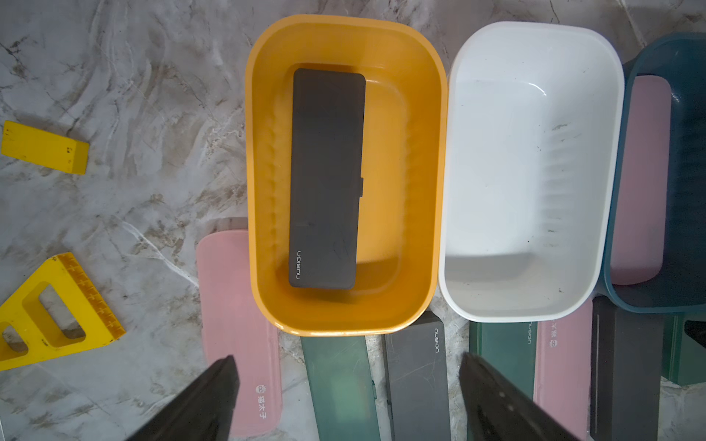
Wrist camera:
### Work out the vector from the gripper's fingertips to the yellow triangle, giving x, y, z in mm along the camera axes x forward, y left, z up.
[153, 295, -61]

